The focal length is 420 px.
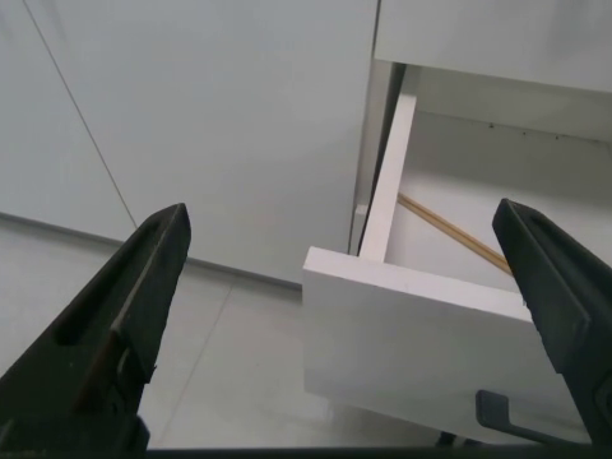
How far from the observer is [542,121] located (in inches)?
22.78

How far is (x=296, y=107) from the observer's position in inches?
16.73

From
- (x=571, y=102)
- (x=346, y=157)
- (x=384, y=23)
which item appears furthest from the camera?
(x=571, y=102)

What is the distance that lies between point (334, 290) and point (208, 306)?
1.827ft

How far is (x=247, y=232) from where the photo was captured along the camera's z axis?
601 mm

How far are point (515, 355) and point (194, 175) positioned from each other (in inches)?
16.95

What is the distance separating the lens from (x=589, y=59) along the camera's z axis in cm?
32.8

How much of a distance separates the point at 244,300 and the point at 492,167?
0.475m

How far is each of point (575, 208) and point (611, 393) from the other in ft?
1.650

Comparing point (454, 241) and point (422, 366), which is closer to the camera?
point (422, 366)

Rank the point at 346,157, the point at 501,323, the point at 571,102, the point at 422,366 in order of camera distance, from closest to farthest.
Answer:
the point at 501,323
the point at 422,366
the point at 346,157
the point at 571,102

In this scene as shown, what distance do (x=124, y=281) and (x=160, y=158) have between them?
1.576ft

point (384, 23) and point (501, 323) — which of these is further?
point (384, 23)

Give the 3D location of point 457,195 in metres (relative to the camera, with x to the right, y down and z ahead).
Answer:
(0.185, -0.042, 0.505)

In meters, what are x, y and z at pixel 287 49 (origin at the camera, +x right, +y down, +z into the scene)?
(-0.018, -0.167, 0.382)

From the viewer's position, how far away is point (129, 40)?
419 mm

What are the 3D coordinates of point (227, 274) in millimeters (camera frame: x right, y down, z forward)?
(-154, 87, 796)

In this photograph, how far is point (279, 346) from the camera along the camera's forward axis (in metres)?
0.709

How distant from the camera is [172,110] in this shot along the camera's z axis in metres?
0.471

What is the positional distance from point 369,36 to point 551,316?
318mm

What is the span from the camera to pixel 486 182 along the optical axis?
0.520m

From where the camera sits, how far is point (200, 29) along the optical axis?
39.0 cm

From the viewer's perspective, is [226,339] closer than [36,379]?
No
